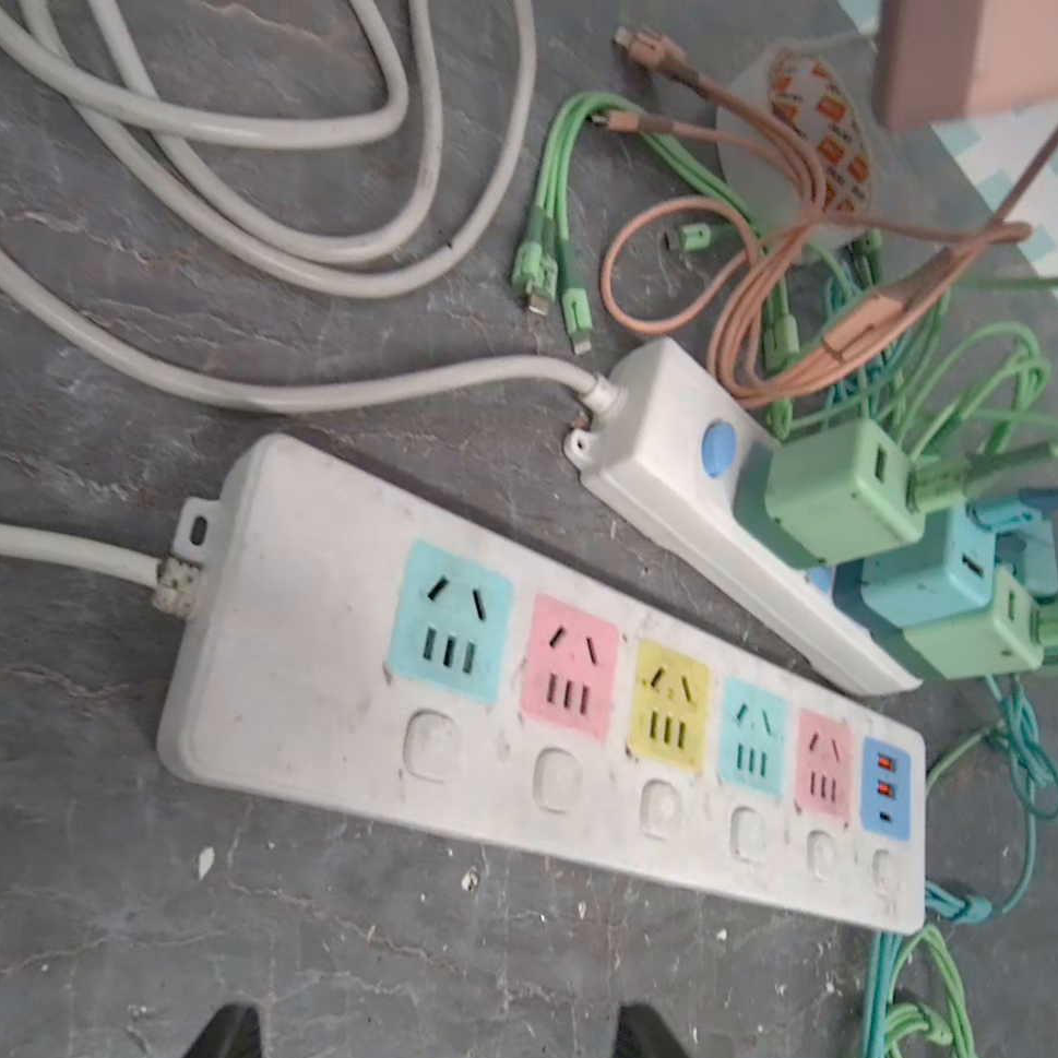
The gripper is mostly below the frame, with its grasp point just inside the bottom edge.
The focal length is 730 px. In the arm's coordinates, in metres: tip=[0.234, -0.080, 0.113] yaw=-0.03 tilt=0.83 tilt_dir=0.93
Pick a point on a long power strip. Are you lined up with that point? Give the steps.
Long power strip: at (413, 675)
Spot straight below the gripper: (209, 921)
Gap right in the image: about 0.040 m
Gap up in the image: about 0.056 m
Image right, in the arm's axes = (cos(yaw), sin(yaw)) = (cos(-0.03), sin(-0.03)) = (1.000, -0.030)
Image up, in the arm's axes = (-sin(yaw), cos(yaw)) = (0.030, 1.000)
Move = gap right * image right + gap up * image up = 0.040 * (1.000, -0.030) + 0.056 * (0.030, 1.000) = (0.042, 0.055) m
New position = tip + move = (0.234, -0.080) + (0.042, 0.055) = (0.276, -0.025) m
Length of the move = sqrt(0.042^2 + 0.055^2) = 0.069 m
Lined up (within 0.02 m)? 0.069 >= 0.02, so no
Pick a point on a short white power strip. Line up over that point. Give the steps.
Short white power strip: at (668, 456)
Spot straight below the gripper: (209, 921)
Gap right in the image: about 0.139 m
Gap up in the image: about 0.131 m
Image right, in the arm's axes = (cos(yaw), sin(yaw)) = (cos(-0.03), sin(-0.03)) = (1.000, -0.030)
Image up, in the arm's axes = (-sin(yaw), cos(yaw)) = (0.030, 1.000)
Move = gap right * image right + gap up * image up = 0.139 * (1.000, -0.030) + 0.131 * (0.030, 1.000) = (0.143, 0.127) m
New position = tip + move = (0.234, -0.080) + (0.143, 0.127) = (0.377, 0.047) m
Length of the move = sqrt(0.143^2 + 0.127^2) = 0.191 m
Lined up before the move (within 0.02 m)? 0.191 >= 0.02, so no
